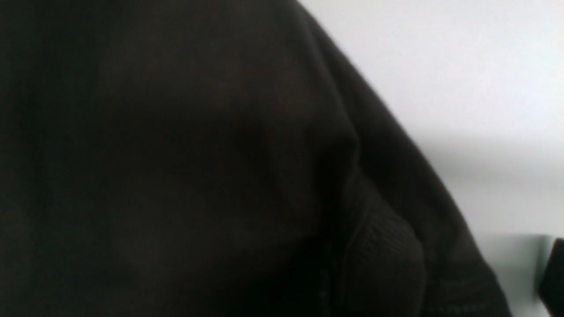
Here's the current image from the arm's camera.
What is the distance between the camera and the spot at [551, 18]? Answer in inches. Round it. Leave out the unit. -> 4
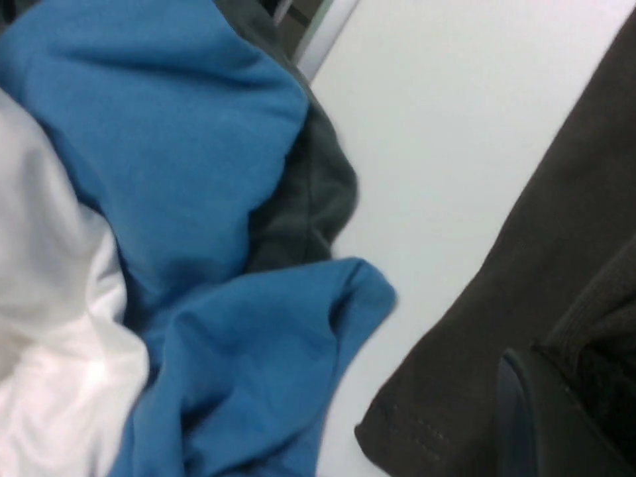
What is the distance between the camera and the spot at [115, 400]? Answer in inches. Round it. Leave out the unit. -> 8
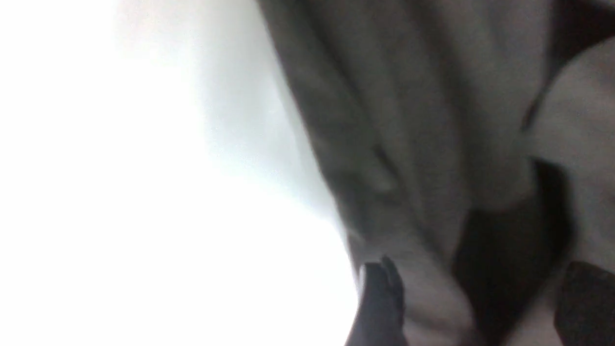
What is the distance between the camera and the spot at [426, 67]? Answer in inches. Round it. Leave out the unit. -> 6
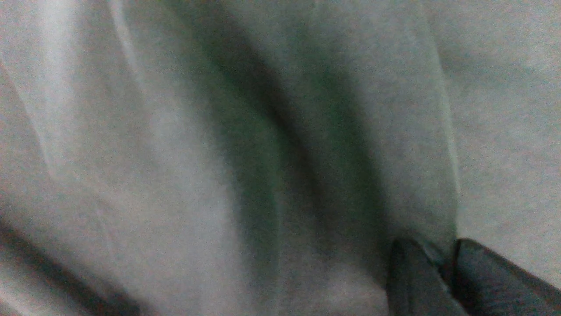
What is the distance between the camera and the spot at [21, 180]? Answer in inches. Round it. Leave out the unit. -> 5
